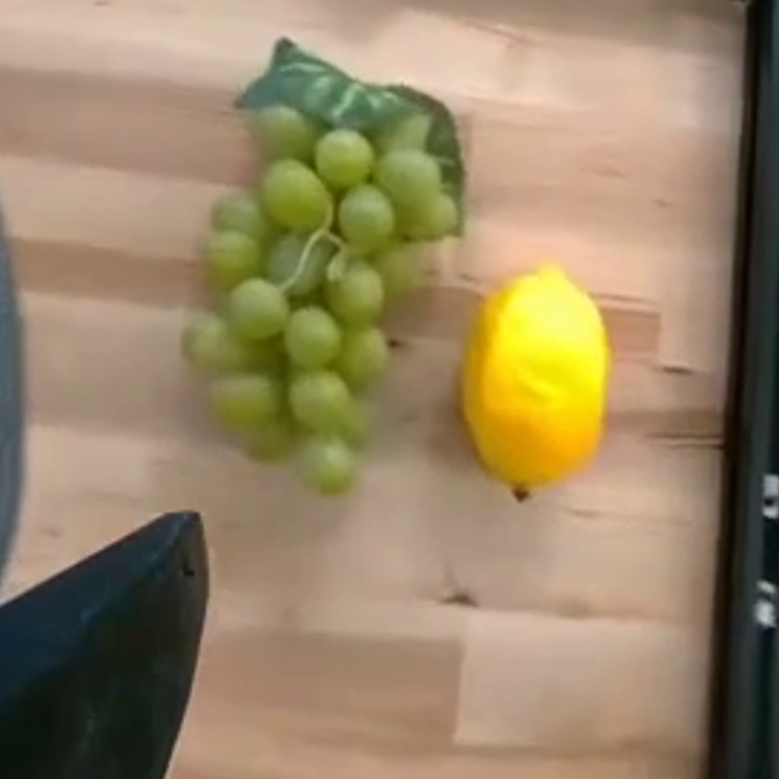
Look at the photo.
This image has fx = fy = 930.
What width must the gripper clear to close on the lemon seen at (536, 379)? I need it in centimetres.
I'd say 4.5 cm.

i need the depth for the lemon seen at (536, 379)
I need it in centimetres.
28.0 cm, roughly.

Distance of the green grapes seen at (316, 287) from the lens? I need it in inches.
The camera is 10.9 in from the green grapes seen at (316, 287).

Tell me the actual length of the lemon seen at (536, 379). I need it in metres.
Roughly 0.069 m.

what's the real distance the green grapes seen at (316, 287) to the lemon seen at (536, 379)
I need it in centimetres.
Approximately 7.1 cm.

